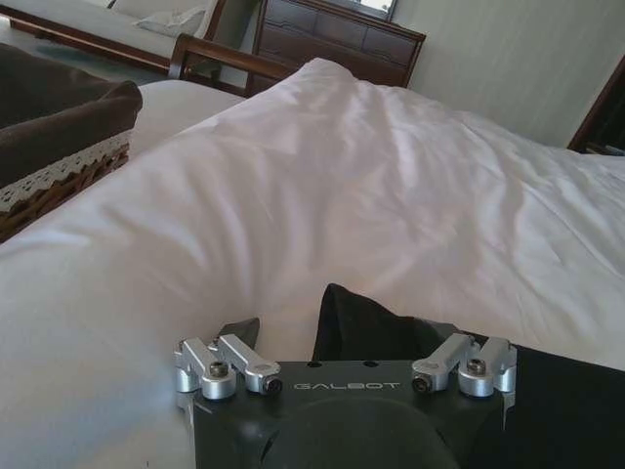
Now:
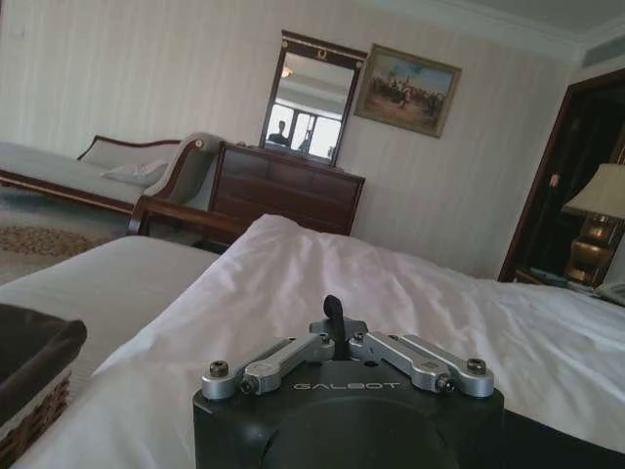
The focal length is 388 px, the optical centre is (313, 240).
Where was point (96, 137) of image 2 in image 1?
out of view
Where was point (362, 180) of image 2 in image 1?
[422, 37]
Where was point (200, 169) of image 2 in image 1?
[240, 21]
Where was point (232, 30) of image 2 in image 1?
out of view
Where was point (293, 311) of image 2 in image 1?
[362, 132]
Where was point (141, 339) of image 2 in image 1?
[201, 124]
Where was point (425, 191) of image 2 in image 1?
[492, 56]
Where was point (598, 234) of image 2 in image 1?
out of view
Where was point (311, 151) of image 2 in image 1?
[363, 2]
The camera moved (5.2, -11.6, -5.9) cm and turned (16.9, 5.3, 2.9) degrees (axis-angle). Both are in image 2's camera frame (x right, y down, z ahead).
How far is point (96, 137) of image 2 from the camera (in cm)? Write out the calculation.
Match in image 1: out of view, so can't triangulate
Depth ≈ 332.8 cm
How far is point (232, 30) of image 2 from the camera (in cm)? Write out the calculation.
Match in image 1: out of view, so can't triangulate
Depth ≈ 324.8 cm
